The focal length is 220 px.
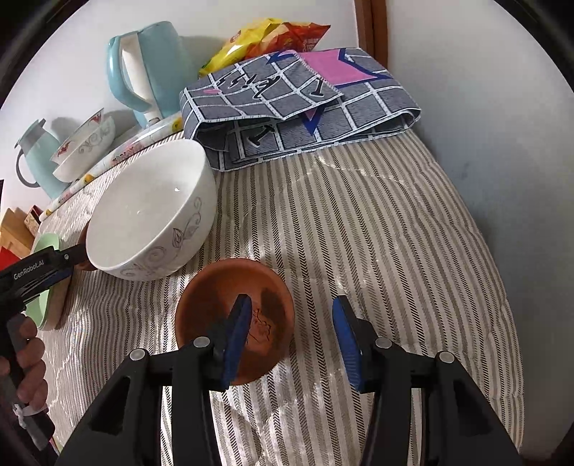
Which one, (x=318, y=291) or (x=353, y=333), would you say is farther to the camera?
(x=318, y=291)

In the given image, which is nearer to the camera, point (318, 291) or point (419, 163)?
point (318, 291)

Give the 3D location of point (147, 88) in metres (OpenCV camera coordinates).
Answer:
(-0.228, -0.247, 0.227)

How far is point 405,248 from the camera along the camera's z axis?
143mm

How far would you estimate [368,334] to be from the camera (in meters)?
0.08

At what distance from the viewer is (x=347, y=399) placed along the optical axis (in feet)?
0.34

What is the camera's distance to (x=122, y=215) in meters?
0.15

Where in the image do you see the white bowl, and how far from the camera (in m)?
(150, 211), 0.171 m

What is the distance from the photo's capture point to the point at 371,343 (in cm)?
7.3

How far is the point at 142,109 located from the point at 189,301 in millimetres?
332

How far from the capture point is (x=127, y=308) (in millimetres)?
150

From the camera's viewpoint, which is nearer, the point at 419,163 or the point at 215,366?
the point at 215,366

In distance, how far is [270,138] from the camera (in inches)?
8.10

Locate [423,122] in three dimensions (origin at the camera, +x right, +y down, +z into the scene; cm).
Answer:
(25.0, -23.2, 31.8)

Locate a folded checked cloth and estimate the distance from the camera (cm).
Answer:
(298,103), 19.8 cm

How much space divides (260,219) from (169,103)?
0.962ft

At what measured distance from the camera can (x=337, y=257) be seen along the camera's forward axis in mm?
148

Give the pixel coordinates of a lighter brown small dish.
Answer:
(229,308)

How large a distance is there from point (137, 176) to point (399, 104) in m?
0.26

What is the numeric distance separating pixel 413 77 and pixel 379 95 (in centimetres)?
23.0
